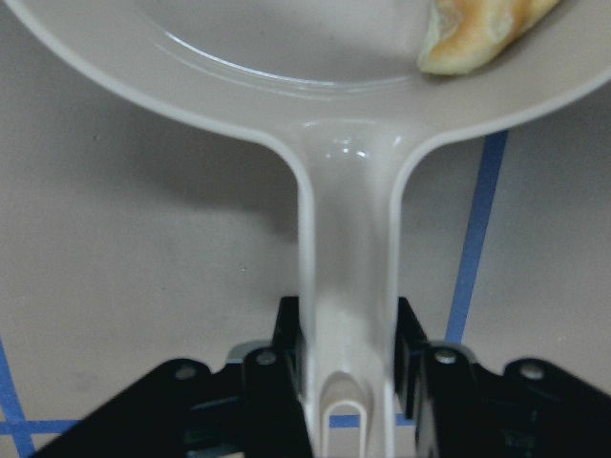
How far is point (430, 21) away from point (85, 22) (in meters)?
0.117

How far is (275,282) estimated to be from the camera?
0.702 ft

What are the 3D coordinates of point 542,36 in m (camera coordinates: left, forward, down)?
(-0.082, 0.155, -0.068)

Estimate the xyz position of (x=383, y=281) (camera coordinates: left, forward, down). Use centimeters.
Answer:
(-2.5, 15.1, 1.8)

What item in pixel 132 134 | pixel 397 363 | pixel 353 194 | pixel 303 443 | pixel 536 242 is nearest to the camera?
pixel 303 443

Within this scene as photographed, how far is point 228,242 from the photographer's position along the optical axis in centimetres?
20.5

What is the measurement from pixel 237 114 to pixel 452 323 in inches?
6.11

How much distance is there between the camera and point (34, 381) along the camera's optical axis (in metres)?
0.218

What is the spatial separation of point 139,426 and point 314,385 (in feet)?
0.236

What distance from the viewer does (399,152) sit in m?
0.149

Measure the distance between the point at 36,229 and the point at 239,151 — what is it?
97 millimetres

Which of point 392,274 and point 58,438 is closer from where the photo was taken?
point 58,438

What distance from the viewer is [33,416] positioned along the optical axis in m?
0.225

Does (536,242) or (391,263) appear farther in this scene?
(536,242)

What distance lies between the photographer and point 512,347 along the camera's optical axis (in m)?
0.237

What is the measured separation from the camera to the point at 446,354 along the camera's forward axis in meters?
0.107

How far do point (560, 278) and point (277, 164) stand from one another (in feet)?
0.513

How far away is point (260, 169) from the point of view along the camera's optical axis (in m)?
0.196

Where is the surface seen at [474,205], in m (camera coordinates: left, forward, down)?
(-0.078, 0.210, -0.011)

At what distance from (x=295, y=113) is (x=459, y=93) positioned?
0.060 metres

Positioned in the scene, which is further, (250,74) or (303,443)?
(250,74)

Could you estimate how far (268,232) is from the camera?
205 mm

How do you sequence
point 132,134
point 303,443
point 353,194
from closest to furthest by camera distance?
point 303,443
point 353,194
point 132,134
